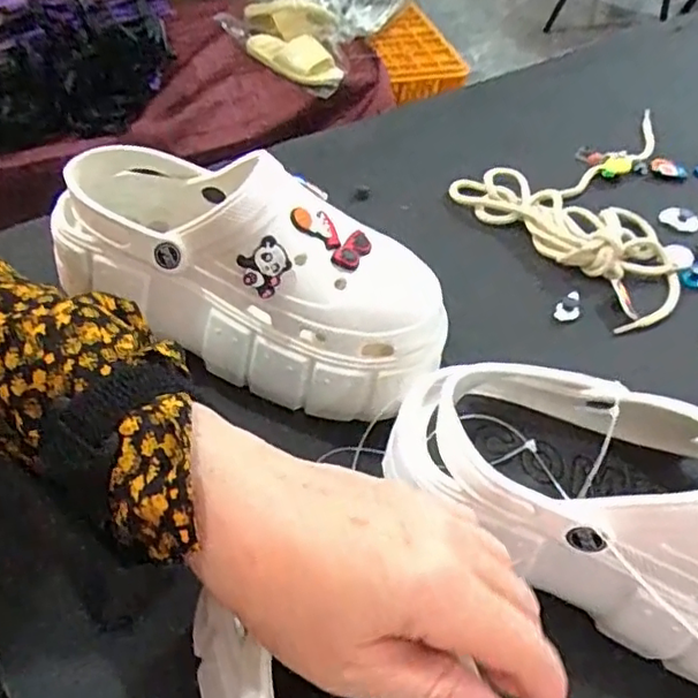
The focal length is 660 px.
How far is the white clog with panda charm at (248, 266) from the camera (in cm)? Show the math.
Edges: (67, 164), (435, 370)
Actual size ≈ 25.2 cm
Size in pixels = √((435 − 67)² + (370 − 164)²) = 422 px
Depth = focal length × actual size ÷ size in pixels = 660 × 25.2 ÷ 422 = 39.4 cm
